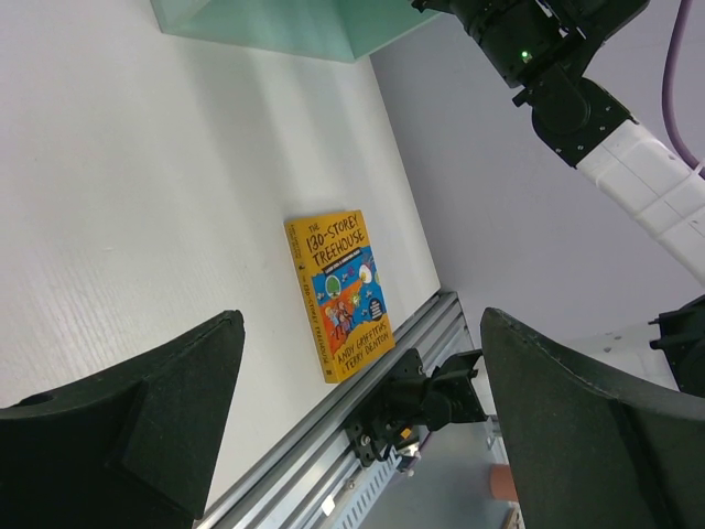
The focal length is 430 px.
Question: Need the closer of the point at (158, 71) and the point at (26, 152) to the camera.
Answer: the point at (26, 152)

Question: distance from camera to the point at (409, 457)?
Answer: 61.7cm

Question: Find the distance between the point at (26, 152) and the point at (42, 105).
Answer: 4.1cm

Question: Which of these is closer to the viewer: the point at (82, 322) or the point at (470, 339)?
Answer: the point at (82, 322)

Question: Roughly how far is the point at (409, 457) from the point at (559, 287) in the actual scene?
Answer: 39.3cm

